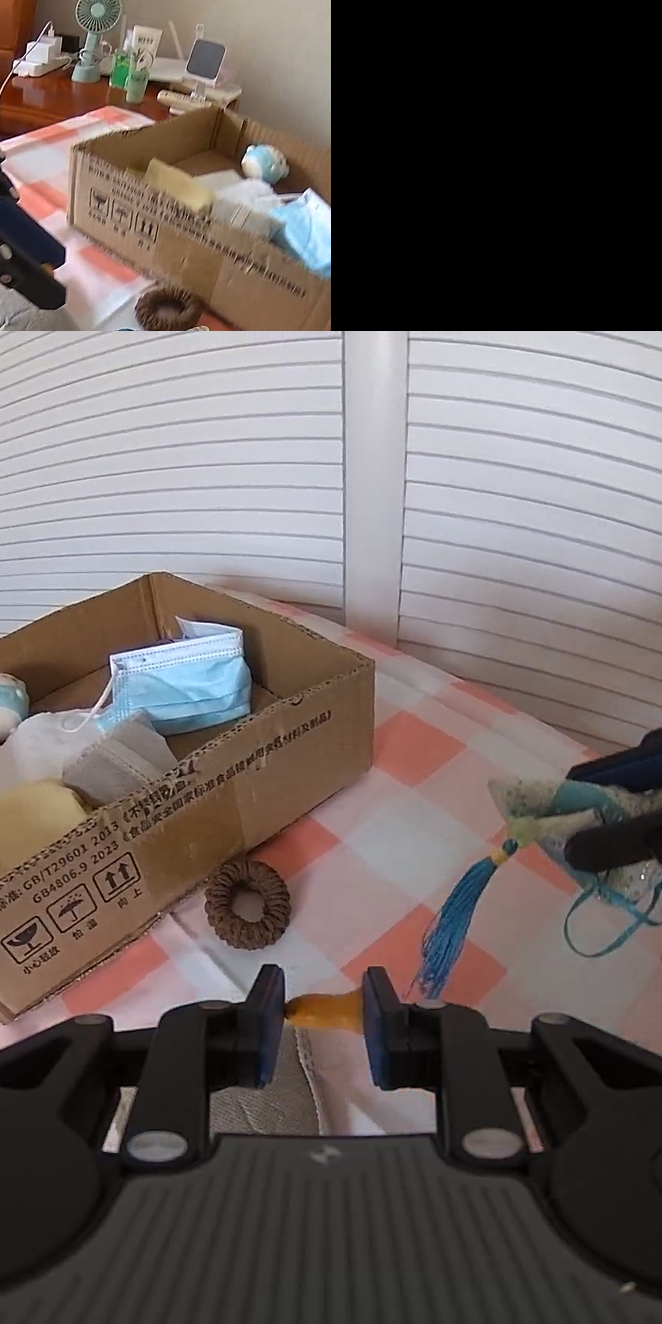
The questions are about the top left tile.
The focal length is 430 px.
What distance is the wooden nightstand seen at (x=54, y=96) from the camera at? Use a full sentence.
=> The range from the camera to the wooden nightstand seen at (x=54, y=96) is 33.1 in.
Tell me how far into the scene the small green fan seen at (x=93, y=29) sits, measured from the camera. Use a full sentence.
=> From where the picture was taken, the small green fan seen at (x=93, y=29) is about 35.8 in away.
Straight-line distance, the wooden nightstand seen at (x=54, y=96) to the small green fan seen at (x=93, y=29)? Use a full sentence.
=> The small green fan seen at (x=93, y=29) lies at a distance from the wooden nightstand seen at (x=54, y=96) of about 7.2 in.
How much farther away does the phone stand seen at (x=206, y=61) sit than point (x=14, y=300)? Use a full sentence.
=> Along the optical axis, the phone stand seen at (x=206, y=61) lies beyond point (x=14, y=300) by 22.6 in.
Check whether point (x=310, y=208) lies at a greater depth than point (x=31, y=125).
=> no
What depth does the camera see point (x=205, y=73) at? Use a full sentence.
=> The camera is separated from point (x=205, y=73) by 33.8 in.
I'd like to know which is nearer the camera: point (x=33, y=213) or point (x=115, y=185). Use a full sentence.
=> Between point (x=33, y=213) and point (x=115, y=185), the lens is nearest to point (x=115, y=185).
